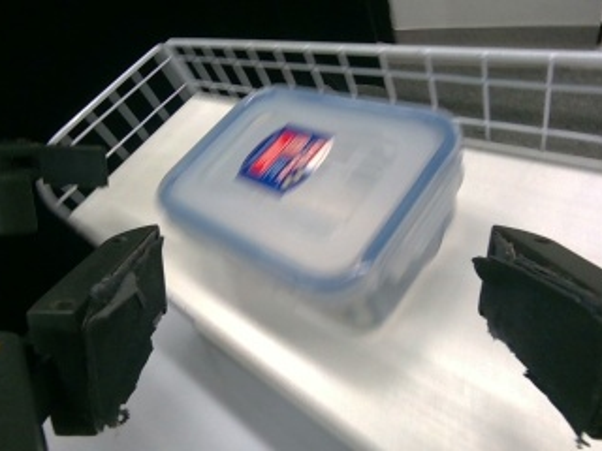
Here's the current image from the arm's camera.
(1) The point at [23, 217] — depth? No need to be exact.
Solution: 158 millimeters
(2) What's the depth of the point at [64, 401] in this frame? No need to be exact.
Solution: 66 millimeters
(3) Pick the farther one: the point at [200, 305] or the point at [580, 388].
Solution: the point at [200, 305]
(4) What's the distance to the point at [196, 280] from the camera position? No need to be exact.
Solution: 252 millimeters
